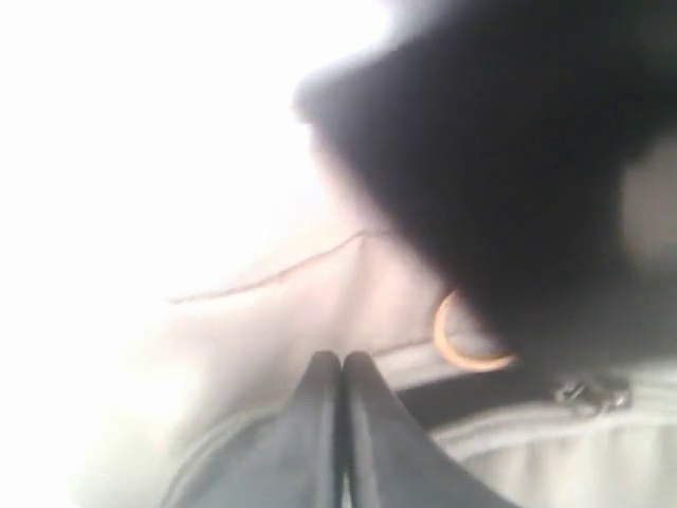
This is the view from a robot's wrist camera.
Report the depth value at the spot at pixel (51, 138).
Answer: About 12.9 in
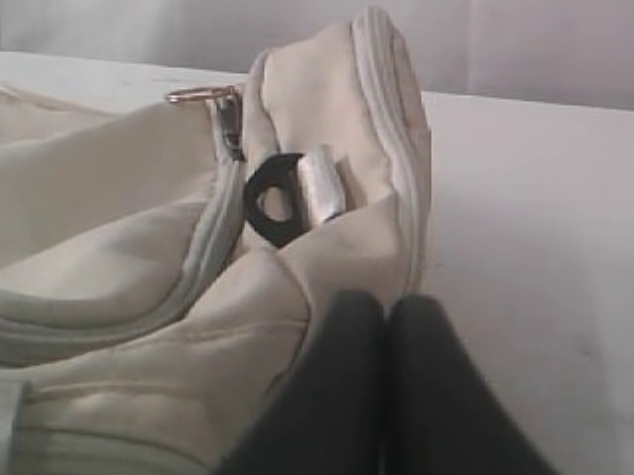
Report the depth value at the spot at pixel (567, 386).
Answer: About 17.2 in
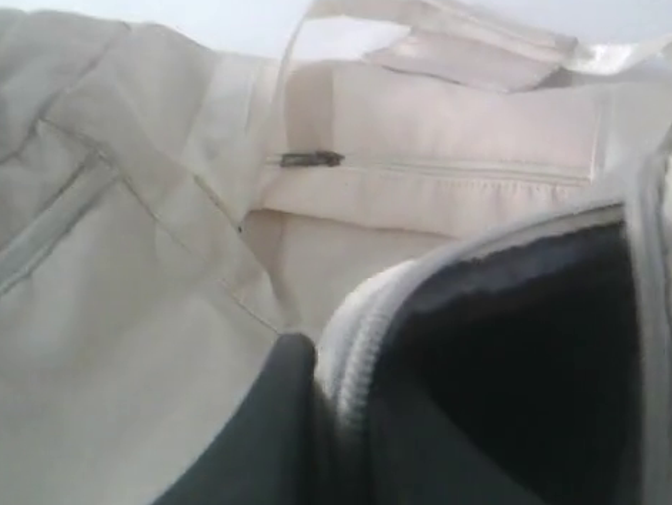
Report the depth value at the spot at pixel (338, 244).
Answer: About 15.6 in
